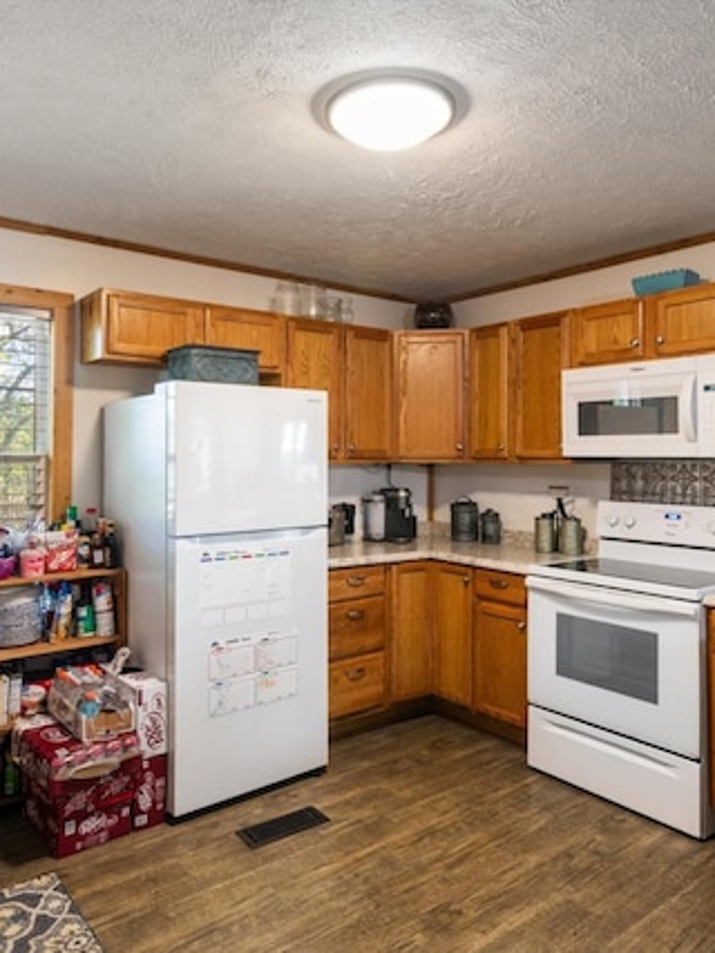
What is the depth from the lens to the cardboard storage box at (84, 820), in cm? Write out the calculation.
Opposite edges: (28, 820), (132, 825)
Actual size across the view ≈ 37.8 cm
Size in pixels = √((132 − 28)² + (825 − 820)²) = 104 px
Focal length ≈ 720 px
Depth = focal length × actual size ÷ size in pixels = 720 × 37.8 ÷ 104 = 261.7 cm
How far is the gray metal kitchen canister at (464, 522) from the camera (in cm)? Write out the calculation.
Opposite edges: (464, 497), (464, 542)
Actual size across the view ≈ 26.8 cm
Size in pixels = 542 − 497 = 45 px
Depth = focal length × actual size ÷ size in pixels = 720 × 26.8 ÷ 45 = 428.8 cm
